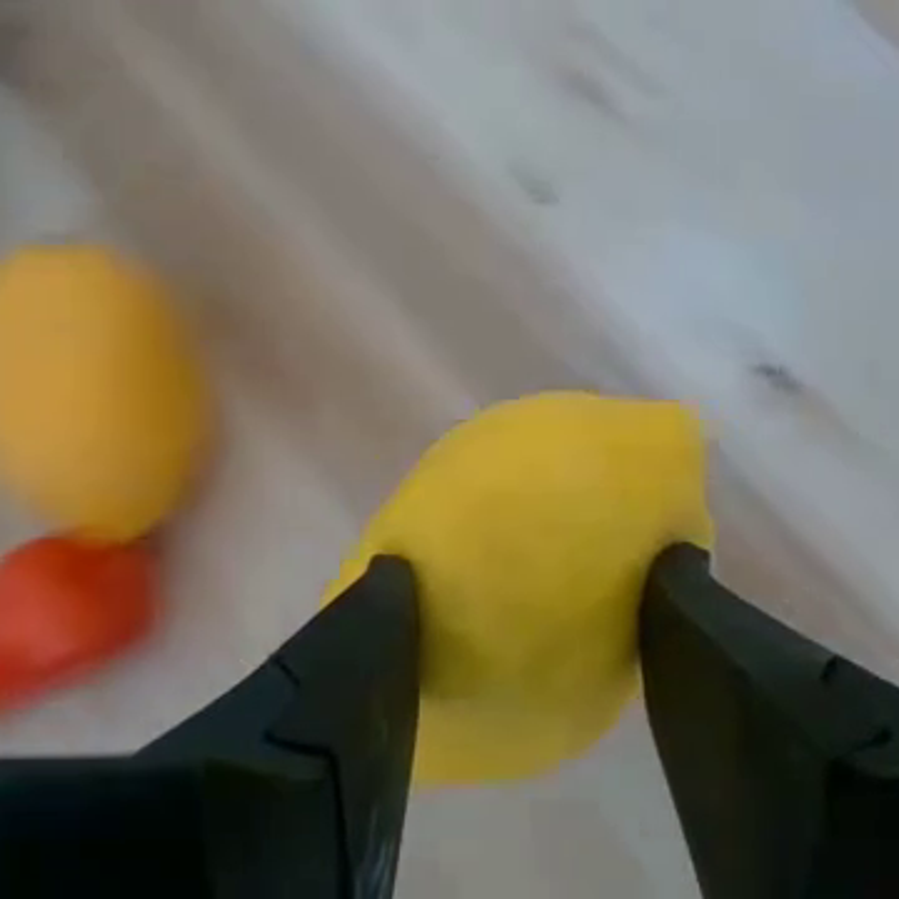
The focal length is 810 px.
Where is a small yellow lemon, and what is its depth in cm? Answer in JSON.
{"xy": [76, 385], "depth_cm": 18.6}
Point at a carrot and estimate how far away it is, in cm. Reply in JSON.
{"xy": [58, 610], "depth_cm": 19.5}
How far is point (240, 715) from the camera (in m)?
0.06
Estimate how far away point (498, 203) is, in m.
0.21
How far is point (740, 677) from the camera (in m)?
0.07
